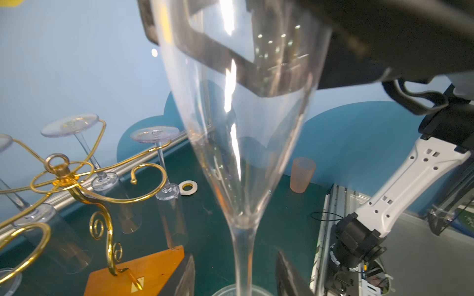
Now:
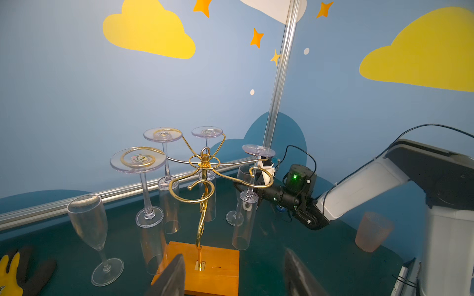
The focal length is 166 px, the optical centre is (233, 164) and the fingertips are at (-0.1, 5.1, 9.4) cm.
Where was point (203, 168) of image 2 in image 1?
[63, 187]
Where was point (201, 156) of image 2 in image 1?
[52, 170]
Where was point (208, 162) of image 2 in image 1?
[71, 176]
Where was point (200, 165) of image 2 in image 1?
[57, 185]
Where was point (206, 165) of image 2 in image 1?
[67, 182]
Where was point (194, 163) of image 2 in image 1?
[43, 185]
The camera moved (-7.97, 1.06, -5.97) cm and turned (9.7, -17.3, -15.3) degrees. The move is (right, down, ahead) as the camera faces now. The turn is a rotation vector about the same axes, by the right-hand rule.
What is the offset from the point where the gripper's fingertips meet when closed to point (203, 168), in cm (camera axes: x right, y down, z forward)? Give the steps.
Same point in image 1: (63, 187)
Lens distortion: small
Corrected for the turn = (63, 187) rotated by (-9.7, 17.3, 15.3) degrees = (138, 177)
Parallax in x = 138 − 203 = -65 px
Pixels from centre = 138 − 233 = -95 px
Depth = (focal length × move right − pixels from centre × move ahead) / parallax = (166 × (-7.97) − (-95) × (-5.97)) / (-65) = (-1323.02 − 567.15) / (-65) = -1890.17 / (-65) = 29.1 cm
Right of the camera = (x − centre x) × depth / focal length = (203 − 233) × 29.1 / 166 = -5.3 cm
Down from the camera = (y − centre y) × depth / focal length = (168 − 164) × 29.1 / 166 = 0.7 cm
Offset = (right, down, depth) − fingertips = (-5.3, 0.7, 29.1) − (-0.1, 5.1, 9.4) = (-5.2, -4.4, 19.7) cm
Between the fingers? no
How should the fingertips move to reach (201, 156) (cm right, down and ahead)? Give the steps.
Same point in image 1: (52, 170)
Lens distortion: small
Corrected for the turn = (52, 170) rotated by (-9.7, 17.3, 15.3) degrees = (137, 162)
Parallax in x = 137 − 201 = -64 px
Pixels from centre = 137 − 233 = -96 px
Depth = (focal length × move right − pixels from centre × move ahead) / parallax = (166 × (-7.97) − (-96) × (-5.97)) / (-64) = (-1323.02 − 573.12) / (-64) = -1896.14 / (-64) = 29.6 cm
Right of the camera = (x − centre x) × depth / focal length = (201 − 233) × 29.6 / 166 = -5.7 cm
Down from the camera = (y − centre y) × depth / focal length = (156 − 164) × 29.6 / 166 = -1.4 cm
Offset = (right, down, depth) − fingertips = (-5.7, -1.4, 29.6) − (-0.1, 5.1, 9.4) = (-5.6, -6.5, 20.2) cm
Between the fingers? no
